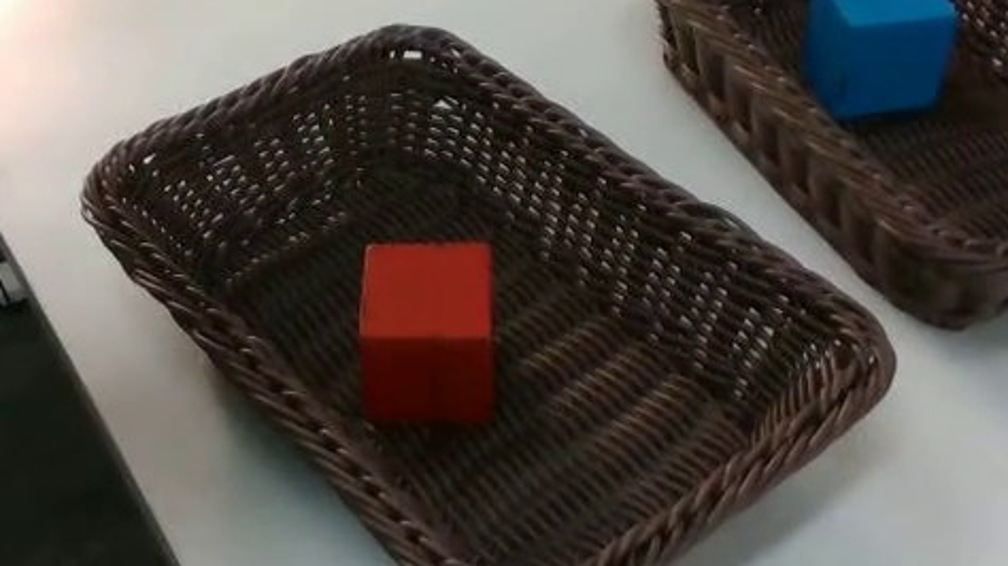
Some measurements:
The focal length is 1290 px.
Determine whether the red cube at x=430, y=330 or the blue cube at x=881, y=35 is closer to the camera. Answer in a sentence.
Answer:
Of the red cube at x=430, y=330 and the blue cube at x=881, y=35, the one in front from the camera's view is the red cube.
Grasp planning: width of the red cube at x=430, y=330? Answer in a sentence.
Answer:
The span of the red cube at x=430, y=330 from edge to edge is 0.048 meters.
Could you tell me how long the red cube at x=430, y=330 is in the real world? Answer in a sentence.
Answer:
The estimated length of the red cube at x=430, y=330 is 0.069 meters.
